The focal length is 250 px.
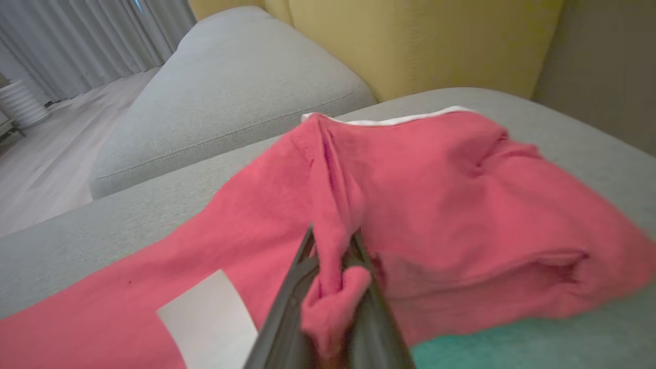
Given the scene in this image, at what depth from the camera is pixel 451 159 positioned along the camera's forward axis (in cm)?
14.6

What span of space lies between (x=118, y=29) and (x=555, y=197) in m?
3.865

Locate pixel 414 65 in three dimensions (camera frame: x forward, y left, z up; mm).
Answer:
(414, -142, 230)

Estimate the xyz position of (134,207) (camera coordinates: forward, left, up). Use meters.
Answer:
(0.245, 0.191, -0.003)

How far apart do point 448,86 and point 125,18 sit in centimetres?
360.2

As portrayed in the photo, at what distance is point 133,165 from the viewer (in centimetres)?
41.7

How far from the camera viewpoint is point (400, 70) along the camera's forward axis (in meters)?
0.432

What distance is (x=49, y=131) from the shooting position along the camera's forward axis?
1.966 meters

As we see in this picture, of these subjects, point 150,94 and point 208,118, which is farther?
point 150,94

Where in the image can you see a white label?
[209, 318]

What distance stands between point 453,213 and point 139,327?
0.158 meters

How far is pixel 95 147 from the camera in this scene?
1447mm

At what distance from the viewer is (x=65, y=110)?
2357mm

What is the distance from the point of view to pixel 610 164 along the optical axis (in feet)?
0.591

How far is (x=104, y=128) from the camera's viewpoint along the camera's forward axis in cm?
165.4

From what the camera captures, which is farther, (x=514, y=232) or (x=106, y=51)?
(x=106, y=51)

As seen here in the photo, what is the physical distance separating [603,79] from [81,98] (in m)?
3.950

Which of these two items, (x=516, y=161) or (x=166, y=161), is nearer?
(x=516, y=161)
